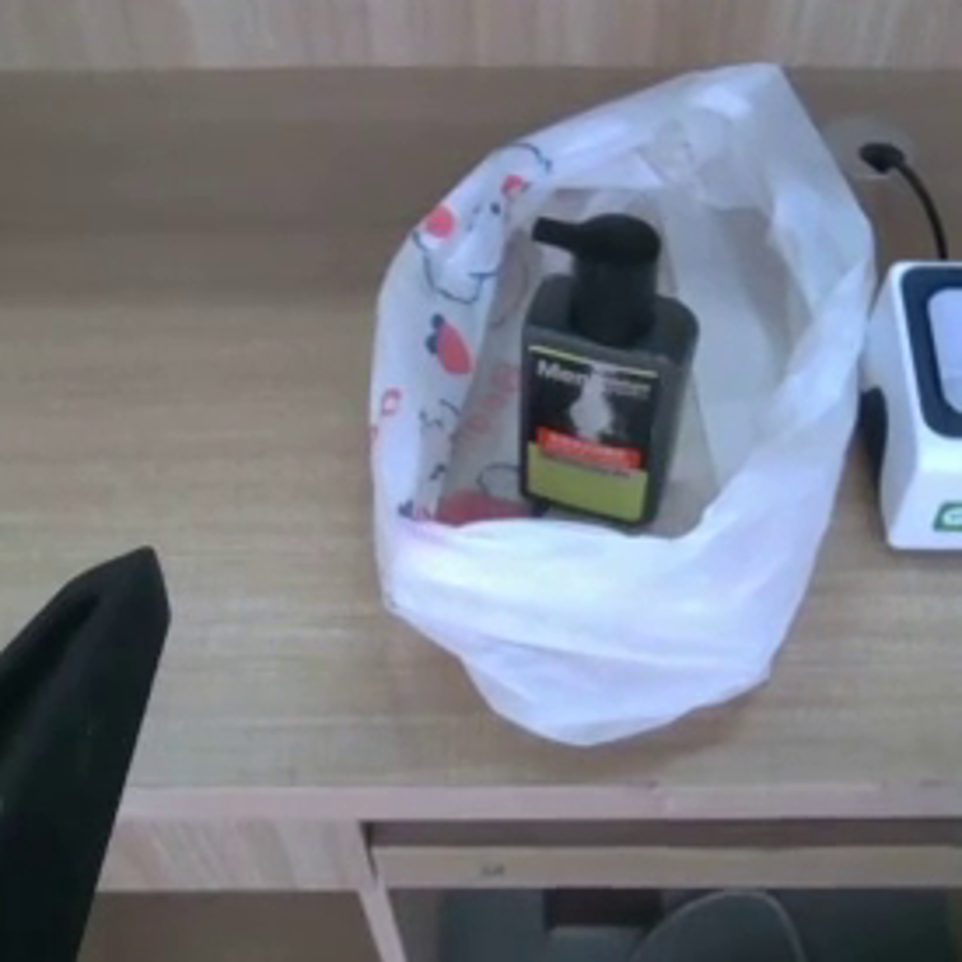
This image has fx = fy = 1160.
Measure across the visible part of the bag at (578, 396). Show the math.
Physical size ≈ 19.1 cm
Edge pixels: (372, 378), (852, 422)
Apparent size = sqrt((852 - 372)^2 + (422 - 378)^2) = 482 px
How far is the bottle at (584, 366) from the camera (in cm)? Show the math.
Physical size ≈ 6.0 cm
Edge pixels: (523, 360), (687, 376)
Apparent size = sqrt((687 - 523)^2 + (376 - 360)^2) = 165 px
Distance = focal length * physical size / apparent size = 1160 * 6.0 / 165 = 42.2 cm
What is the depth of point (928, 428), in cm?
44.3
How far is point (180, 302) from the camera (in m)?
0.560
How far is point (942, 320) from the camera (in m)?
0.467
